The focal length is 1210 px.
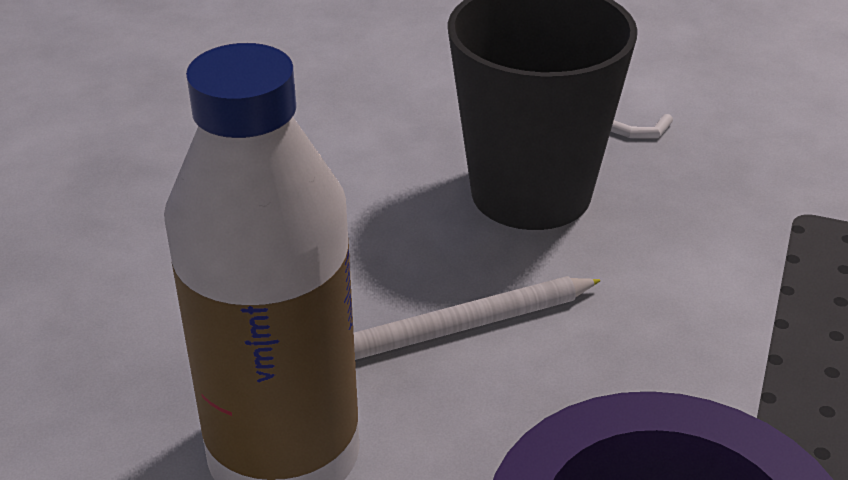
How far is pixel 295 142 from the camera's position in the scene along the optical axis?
353 mm

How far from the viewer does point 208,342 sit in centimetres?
37.8

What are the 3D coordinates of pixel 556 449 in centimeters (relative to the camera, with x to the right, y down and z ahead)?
(4.1, 6.5, 37.9)

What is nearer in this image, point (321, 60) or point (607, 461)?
point (607, 461)

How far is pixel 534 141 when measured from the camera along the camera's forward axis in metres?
0.50

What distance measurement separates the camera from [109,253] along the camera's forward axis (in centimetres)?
52.9

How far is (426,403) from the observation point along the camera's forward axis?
46.0cm

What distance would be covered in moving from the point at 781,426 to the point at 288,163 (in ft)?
0.72

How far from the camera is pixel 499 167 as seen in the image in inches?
20.43

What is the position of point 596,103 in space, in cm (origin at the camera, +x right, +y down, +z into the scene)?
(7.0, -5.6, 49.5)

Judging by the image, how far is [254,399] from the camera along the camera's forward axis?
1.271ft

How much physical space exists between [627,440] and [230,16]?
1.313 feet

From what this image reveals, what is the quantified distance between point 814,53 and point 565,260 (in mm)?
229

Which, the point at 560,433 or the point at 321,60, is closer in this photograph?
the point at 560,433

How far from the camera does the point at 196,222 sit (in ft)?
1.16

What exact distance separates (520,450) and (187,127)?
29.6 centimetres

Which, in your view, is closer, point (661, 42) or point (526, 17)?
point (526, 17)
